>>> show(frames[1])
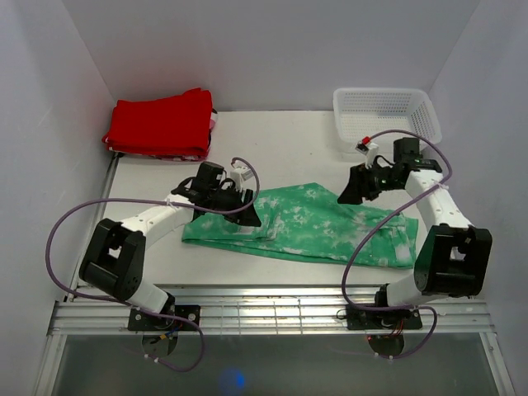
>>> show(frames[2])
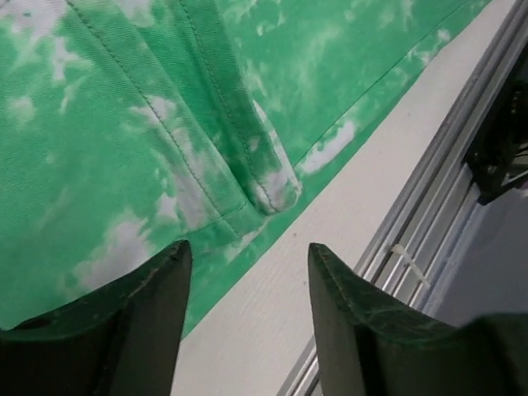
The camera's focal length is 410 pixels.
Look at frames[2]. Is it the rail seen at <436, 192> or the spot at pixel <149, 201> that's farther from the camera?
The rail seen at <436, 192>.
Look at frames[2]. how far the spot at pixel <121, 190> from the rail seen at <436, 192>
30.8 cm.
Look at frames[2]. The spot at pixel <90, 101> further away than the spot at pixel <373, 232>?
Nope.
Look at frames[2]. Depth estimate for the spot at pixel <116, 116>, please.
17.6 cm.
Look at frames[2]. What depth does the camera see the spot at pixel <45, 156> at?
16.1 cm.
